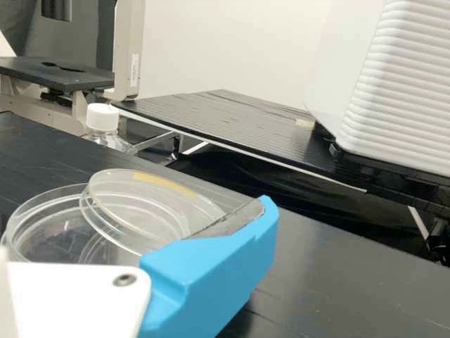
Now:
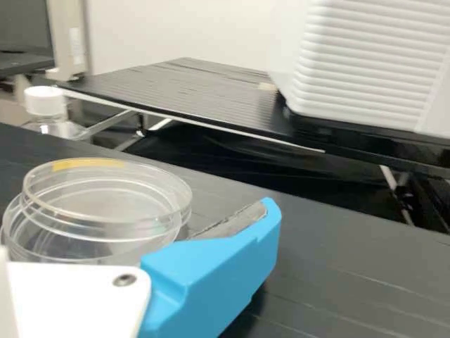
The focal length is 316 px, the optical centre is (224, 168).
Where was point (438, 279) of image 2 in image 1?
out of view
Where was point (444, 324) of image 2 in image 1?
out of view
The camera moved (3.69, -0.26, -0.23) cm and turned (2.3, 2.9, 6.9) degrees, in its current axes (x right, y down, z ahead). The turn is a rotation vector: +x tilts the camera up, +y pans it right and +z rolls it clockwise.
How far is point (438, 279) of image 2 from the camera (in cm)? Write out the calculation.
Match in image 1: out of view, so can't triangulate
Depth ≈ 18.5 cm
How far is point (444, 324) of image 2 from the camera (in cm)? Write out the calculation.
Match in image 1: out of view, so can't triangulate
Depth ≈ 15.6 cm
